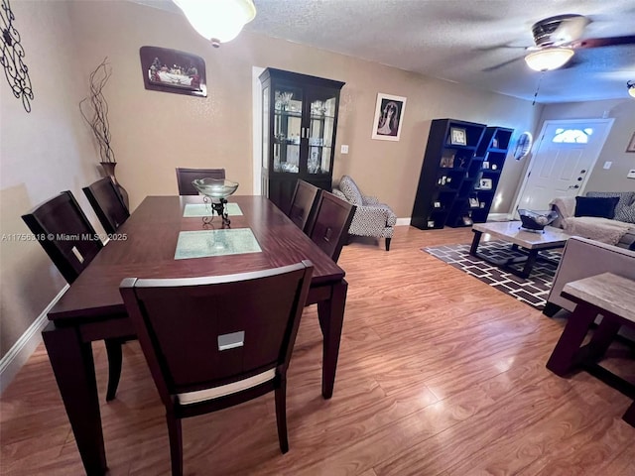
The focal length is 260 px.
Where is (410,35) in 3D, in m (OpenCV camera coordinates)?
(0.92, -2.00, 2.52)

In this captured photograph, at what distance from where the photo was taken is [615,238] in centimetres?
330

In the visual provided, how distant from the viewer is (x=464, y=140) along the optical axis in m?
4.23

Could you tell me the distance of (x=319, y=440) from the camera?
1144mm

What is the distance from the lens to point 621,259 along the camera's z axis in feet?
5.40

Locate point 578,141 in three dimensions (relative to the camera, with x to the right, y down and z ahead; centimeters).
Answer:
(489, -181, 478)

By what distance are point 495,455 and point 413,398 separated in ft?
1.25

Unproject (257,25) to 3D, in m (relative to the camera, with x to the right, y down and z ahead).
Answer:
(-0.60, -2.13, 2.56)

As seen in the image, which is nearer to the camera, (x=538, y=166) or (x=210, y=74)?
(x=210, y=74)

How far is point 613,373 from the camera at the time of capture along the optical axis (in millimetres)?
1612

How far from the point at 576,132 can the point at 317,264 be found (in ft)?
21.2

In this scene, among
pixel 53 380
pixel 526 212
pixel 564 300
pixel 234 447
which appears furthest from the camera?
pixel 526 212

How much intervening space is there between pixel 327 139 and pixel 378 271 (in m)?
1.77

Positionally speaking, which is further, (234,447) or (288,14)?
(288,14)

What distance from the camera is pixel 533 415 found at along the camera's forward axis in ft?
4.34

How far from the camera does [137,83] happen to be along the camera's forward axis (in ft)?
8.30

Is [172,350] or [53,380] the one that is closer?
[172,350]

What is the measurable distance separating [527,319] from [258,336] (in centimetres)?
237

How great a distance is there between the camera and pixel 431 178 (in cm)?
419

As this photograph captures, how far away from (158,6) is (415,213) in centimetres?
424

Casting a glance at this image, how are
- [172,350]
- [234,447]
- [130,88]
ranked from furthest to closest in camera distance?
[130,88] > [234,447] > [172,350]

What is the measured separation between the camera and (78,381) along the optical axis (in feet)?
2.52

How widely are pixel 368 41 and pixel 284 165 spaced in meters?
1.60
